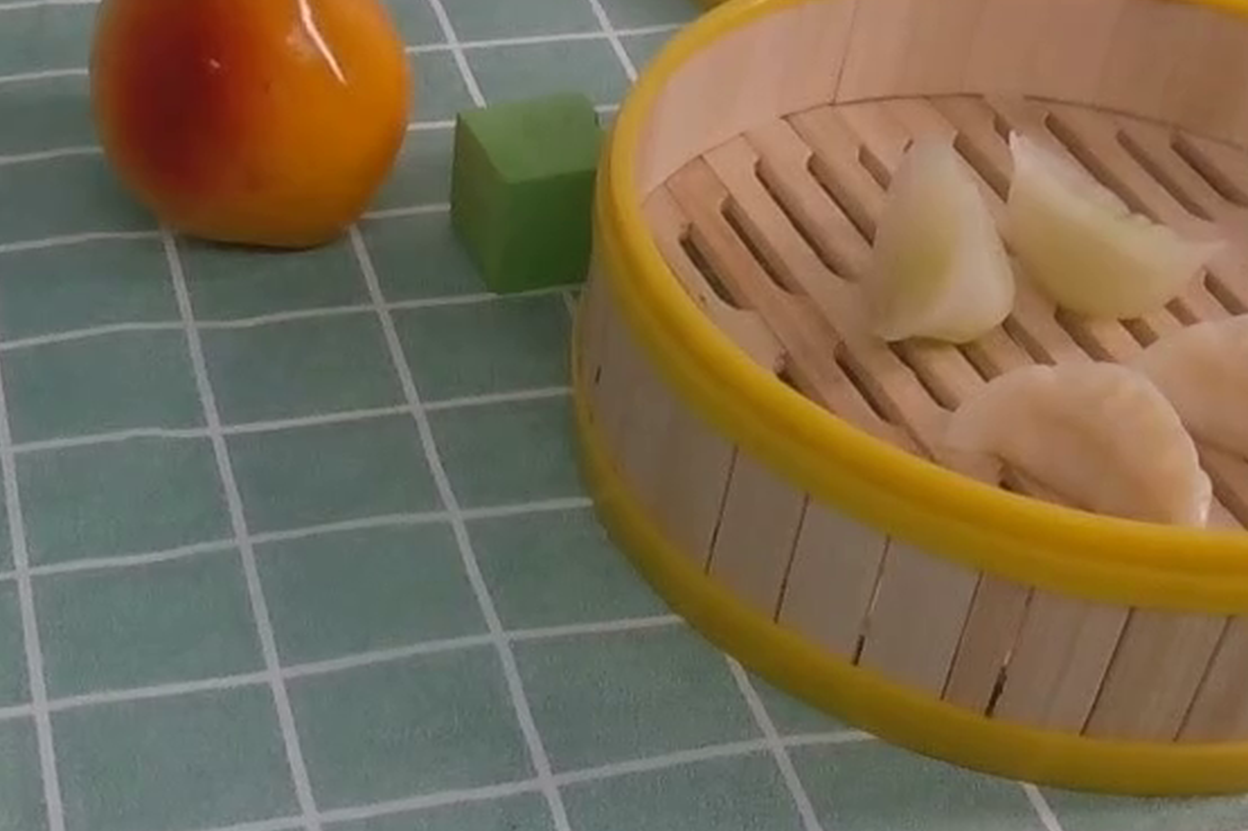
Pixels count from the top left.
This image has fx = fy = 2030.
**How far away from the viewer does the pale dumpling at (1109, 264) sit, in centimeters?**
47.0 cm

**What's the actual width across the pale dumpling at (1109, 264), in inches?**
1.1 in

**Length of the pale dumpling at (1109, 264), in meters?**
0.045 m

